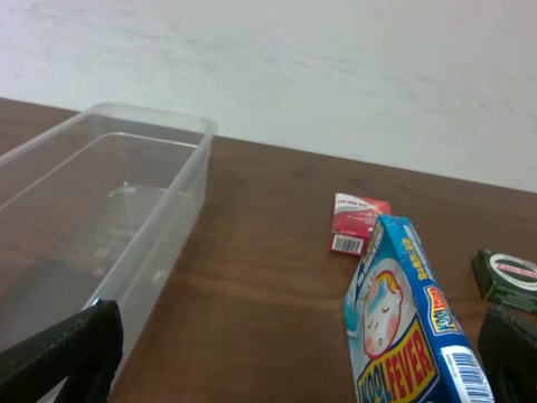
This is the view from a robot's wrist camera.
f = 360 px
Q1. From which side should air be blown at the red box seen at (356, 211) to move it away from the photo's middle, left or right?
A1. left

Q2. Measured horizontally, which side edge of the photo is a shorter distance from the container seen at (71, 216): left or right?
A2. left

